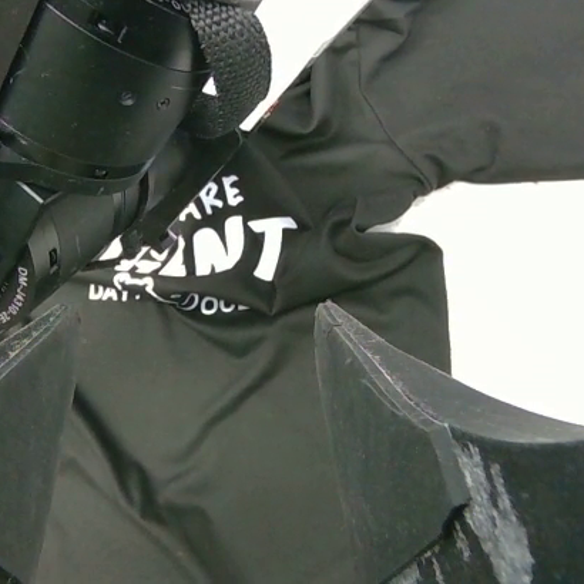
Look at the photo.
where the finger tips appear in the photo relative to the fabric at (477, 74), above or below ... below
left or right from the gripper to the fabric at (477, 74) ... right
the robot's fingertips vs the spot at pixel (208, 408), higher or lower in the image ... higher
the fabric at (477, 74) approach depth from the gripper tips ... 21.8 centimeters
